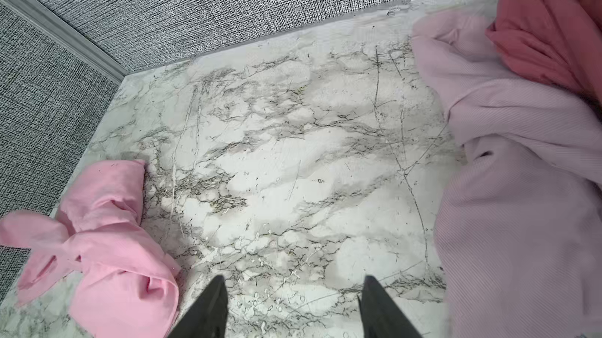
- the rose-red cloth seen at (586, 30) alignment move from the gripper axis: Right by 0.219 m / up by 0.077 m
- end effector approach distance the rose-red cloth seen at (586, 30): 0.139 m
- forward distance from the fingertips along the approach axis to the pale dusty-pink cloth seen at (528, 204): 0.087 m
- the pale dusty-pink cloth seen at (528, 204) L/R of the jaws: Right
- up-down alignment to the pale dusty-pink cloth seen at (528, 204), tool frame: Down by 0.033 m
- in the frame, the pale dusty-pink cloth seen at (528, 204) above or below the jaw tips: Above
